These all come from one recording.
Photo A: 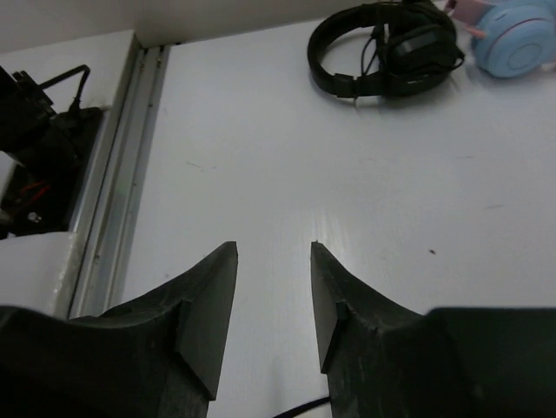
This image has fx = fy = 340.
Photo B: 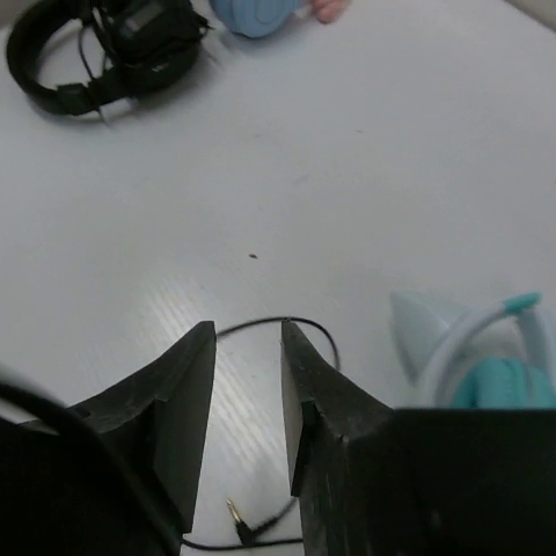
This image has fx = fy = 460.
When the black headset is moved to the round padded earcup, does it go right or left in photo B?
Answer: right
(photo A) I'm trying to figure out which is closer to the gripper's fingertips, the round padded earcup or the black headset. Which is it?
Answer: the black headset
